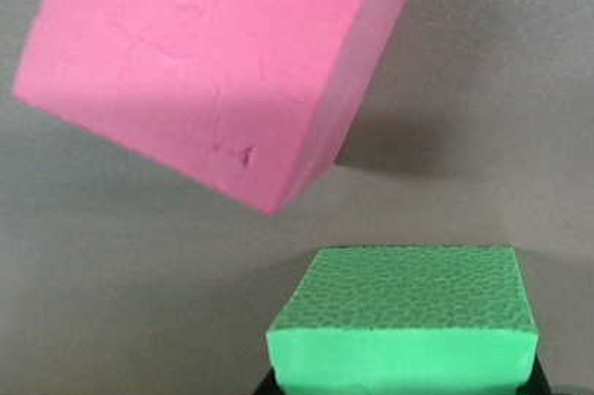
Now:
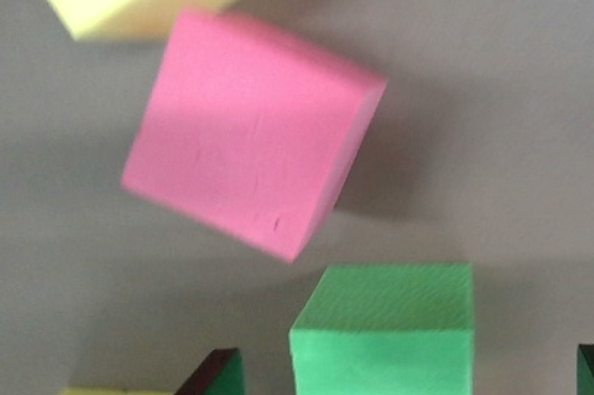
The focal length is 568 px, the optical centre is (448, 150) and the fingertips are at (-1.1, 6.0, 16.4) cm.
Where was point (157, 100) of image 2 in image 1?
out of view
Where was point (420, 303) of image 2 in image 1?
[453, 292]
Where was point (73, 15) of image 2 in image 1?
out of view
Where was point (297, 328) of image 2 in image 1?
[280, 325]
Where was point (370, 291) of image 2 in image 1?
[382, 278]
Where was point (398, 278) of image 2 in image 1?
[419, 261]
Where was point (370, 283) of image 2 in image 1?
[381, 267]
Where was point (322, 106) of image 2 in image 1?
out of view
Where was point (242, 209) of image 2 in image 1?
[195, 134]
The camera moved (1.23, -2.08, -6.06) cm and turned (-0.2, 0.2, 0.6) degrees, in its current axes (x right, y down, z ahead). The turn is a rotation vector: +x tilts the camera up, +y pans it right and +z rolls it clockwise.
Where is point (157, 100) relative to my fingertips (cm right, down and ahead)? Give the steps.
Match in image 1: out of view, so can't triangulate
Depth by eye ~ 16.6 cm
Right of the camera = (x - centre x) * depth / focal length = (157 - 448) * 16.6 / 568 = -8.5 cm
Down from the camera = (y - centre y) * depth / focal length = (100 - 150) * 16.6 / 568 = -1.5 cm
Offset = (right, down, depth) - fingertips = (-8.5, -1.5, 16.6) - (-1.1, 6.0, 16.4) = (-7.4, -7.5, 0.2) cm
Between the fingers? no
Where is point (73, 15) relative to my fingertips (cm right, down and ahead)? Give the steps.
Match in image 1: out of view, so can't triangulate
Depth by eye ~ 16.0 cm
Right of the camera = (x - centre x) * depth / focal length = (73 - 448) * 16.0 / 568 = -10.6 cm
Down from the camera = (y - centre y) * depth / focal length = (15 - 150) * 16.0 / 568 = -3.8 cm
Offset = (right, down, depth) - fingertips = (-10.6, -3.8, 16.0) - (-1.1, 6.0, 16.4) = (-9.5, -9.8, -0.4) cm
Between the fingers? no
